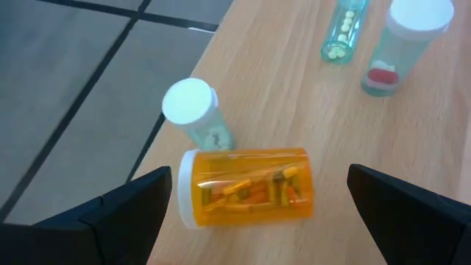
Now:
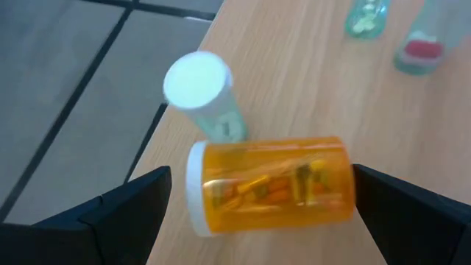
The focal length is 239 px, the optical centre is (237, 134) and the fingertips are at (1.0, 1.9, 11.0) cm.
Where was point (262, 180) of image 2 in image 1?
[245, 184]
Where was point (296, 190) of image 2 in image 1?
[272, 192]
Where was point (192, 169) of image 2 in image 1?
[183, 174]
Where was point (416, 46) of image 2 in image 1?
[377, 73]
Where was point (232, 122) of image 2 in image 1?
[221, 133]
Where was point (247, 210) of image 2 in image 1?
[231, 209]
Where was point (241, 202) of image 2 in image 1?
[226, 202]
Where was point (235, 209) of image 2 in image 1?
[220, 208]
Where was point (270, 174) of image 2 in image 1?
[251, 179]
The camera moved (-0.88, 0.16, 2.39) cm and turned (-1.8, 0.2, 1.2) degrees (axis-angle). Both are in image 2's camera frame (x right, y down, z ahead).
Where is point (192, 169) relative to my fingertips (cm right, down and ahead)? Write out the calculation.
Match in image 1: (183, 174)
Lens distortion: small
With the camera's turn undone = (183, 174) rotated by (1.8, -0.2, -1.2) degrees = (183, 167)
Parallax in x = 183 - 192 = -9 px, too small to triangulate
Estimated depth ~ 10.0 cm
Right of the camera = (x - centre x) * depth / focal length = (192 - 237) * 10.0 / 239 = -1.9 cm
Down from the camera = (y - centre y) * depth / focal length = (169 - 134) * 10.0 / 239 = 1.5 cm
From the fingertips = (right, down, depth) - fingertips = (-1.9, 1.5, 10.0) - (1.0, 1.9, 11.0) = (-2.9, -0.4, -1.0) cm
Between the fingers? maybe
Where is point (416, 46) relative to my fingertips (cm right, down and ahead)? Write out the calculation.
Match in image 1: (377, 73)
Lens distortion: small
With the camera's turn undone = (377, 73) rotated by (1.8, -0.2, -1.2) degrees = (376, 62)
Parallax in x = 376 - 416 = -40 px
Pixels from centre = 376 - 237 = 139 px
Depth = (focal length * move right - pixels from centre * move ahead) / parallax = (239 * (-0.88) - 139 * 2.39) / (-40) = (-210.32 - 332.21) / (-40) = -542.53 / (-40) = 13.6 cm
Right of the camera = (x - centre x) * depth / focal length = (416 - 237) * 13.6 / 239 = 10.2 cm
Down from the camera = (y - centre y) * depth / focal length = (46 - 134) * 13.6 / 239 = -5.0 cm
From the fingertips = (right, down, depth) - fingertips = (10.2, -5.0, 13.6) - (1.0, 1.9, 11.0) = (9.2, -6.9, 2.6) cm
Between the fingers? no
